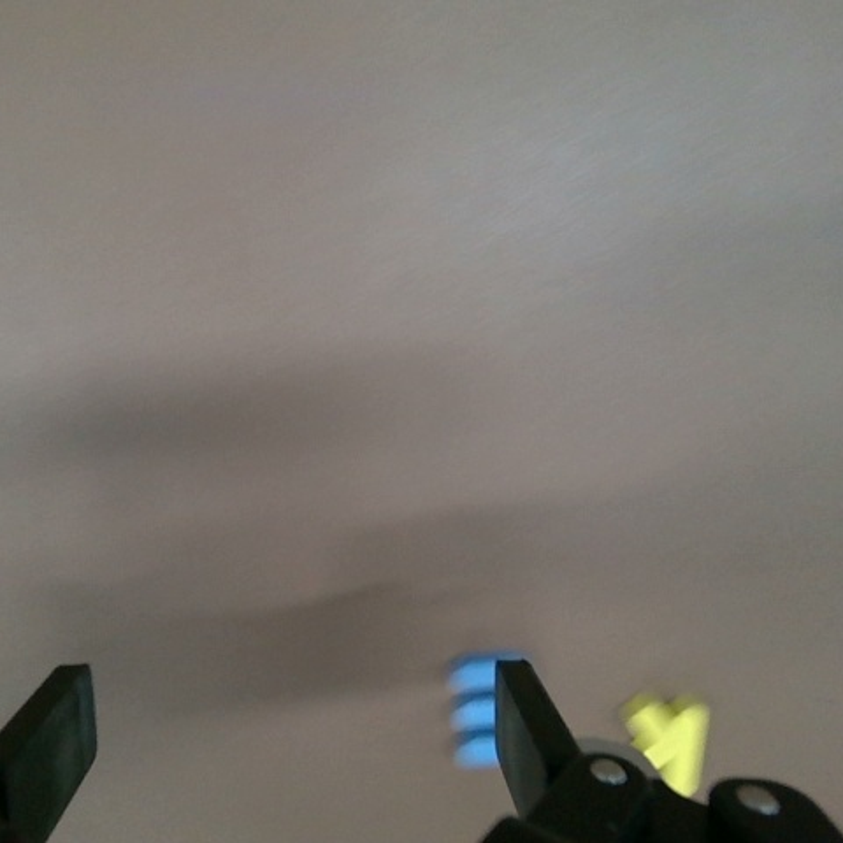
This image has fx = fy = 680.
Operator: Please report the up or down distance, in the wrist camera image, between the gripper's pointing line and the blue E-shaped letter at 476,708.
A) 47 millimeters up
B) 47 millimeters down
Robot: B
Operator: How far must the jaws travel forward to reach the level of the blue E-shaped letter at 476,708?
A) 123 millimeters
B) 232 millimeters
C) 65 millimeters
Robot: C
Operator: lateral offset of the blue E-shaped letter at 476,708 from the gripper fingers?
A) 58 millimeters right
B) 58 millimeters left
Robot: A
